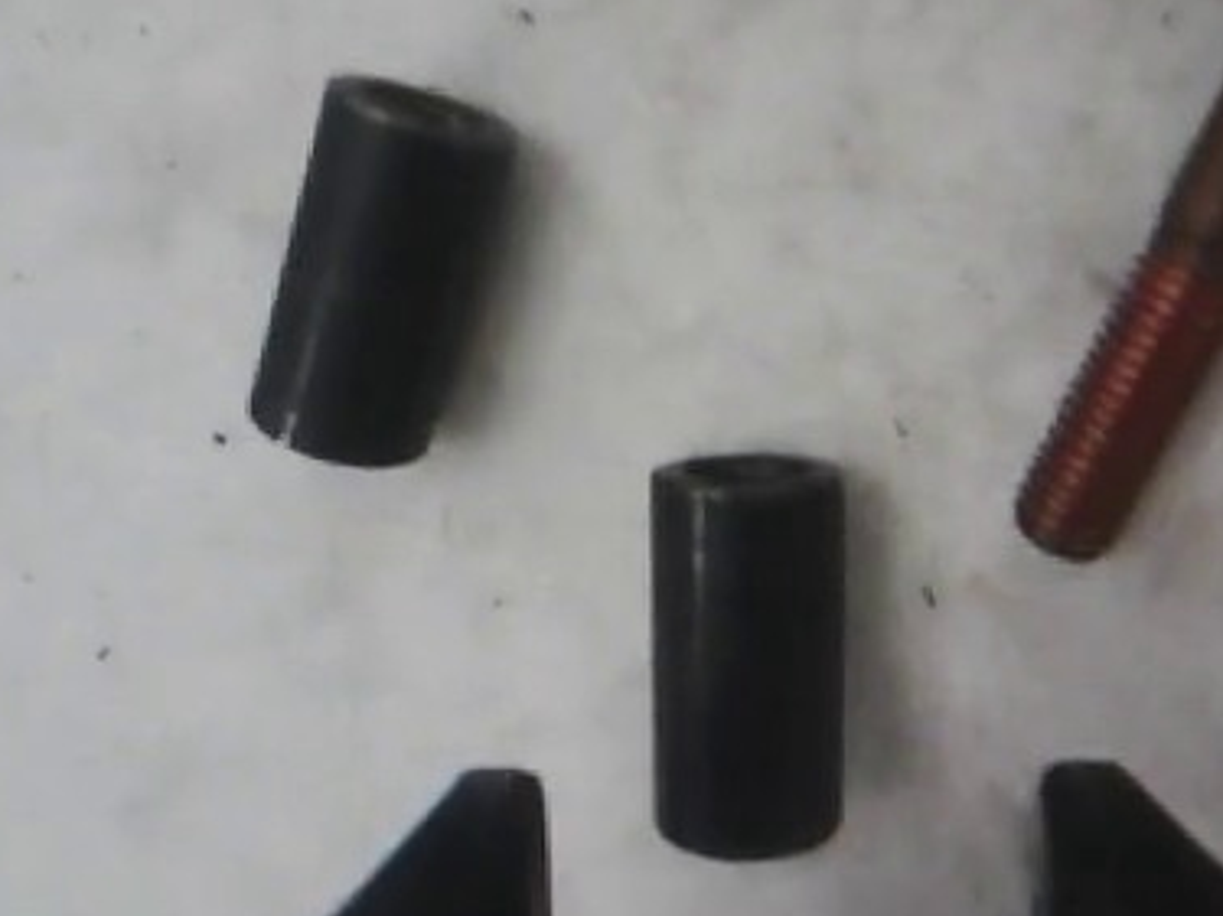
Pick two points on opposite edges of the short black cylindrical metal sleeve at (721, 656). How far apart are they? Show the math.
True size ≈ 1.7 cm
Opposite edges: (653, 656), (843, 656)
Apparent size = 843 - 653 = 190 px
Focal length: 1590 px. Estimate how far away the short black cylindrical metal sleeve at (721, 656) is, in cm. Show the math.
Distance from the camera = focal length · true size / apparent size = 1590 · 1.7 / 190 = 14.2 cm
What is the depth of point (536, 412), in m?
0.159
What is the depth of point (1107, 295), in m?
0.137
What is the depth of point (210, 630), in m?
0.177
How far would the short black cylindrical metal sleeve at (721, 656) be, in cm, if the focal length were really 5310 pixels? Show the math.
Distance from the camera = focal length · true size / apparent size = 5310 · 1.7 / 190 = 47.5 cm
